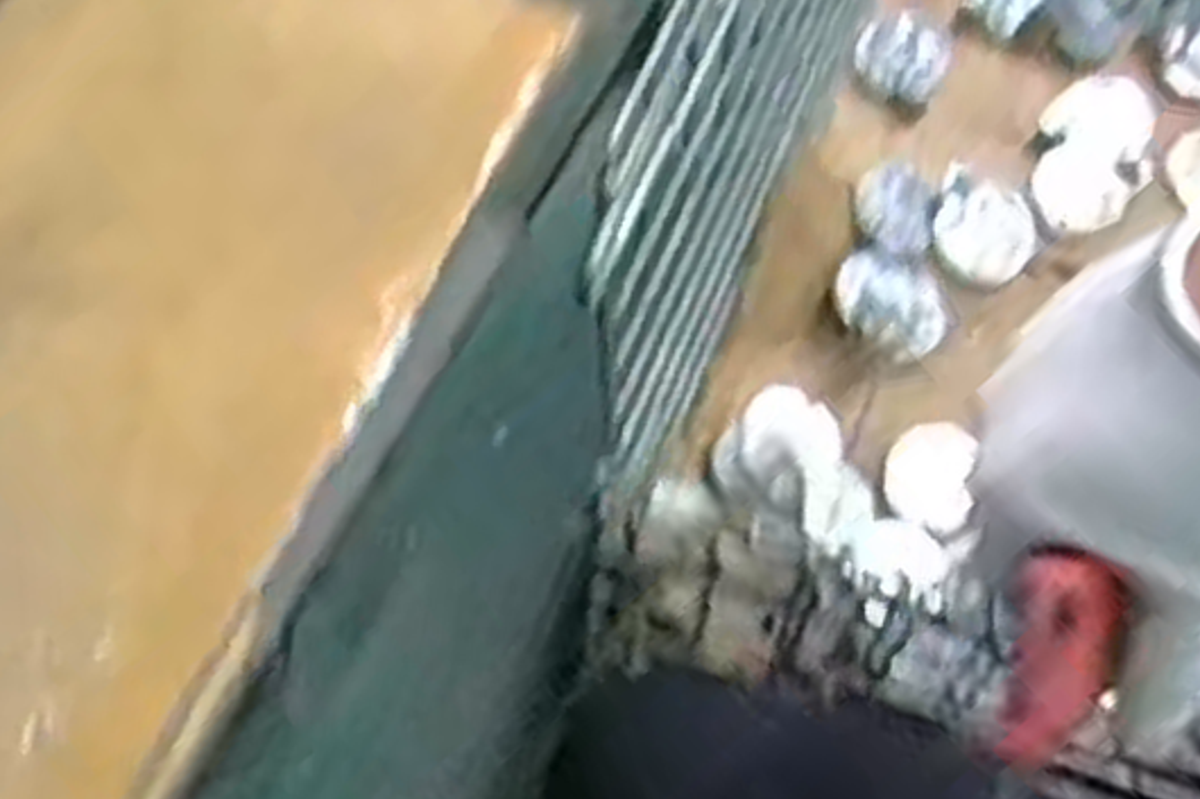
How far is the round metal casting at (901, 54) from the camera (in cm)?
121.9
